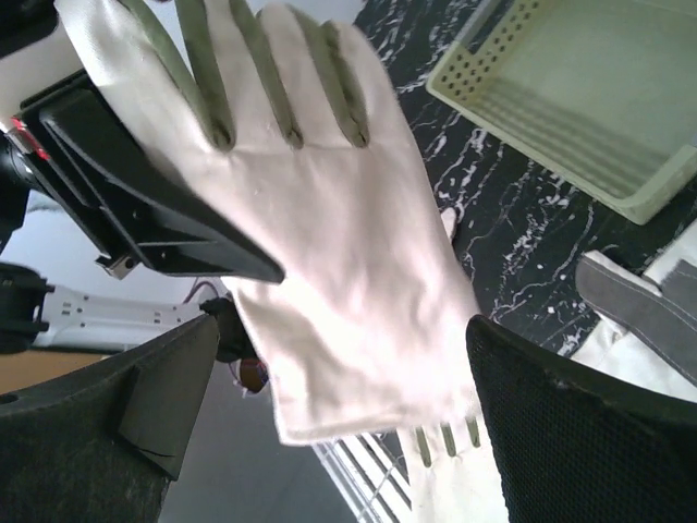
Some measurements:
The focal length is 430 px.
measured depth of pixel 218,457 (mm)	760
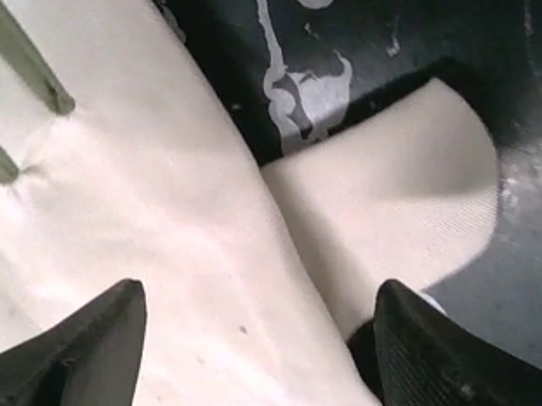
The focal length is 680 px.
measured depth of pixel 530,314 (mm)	187
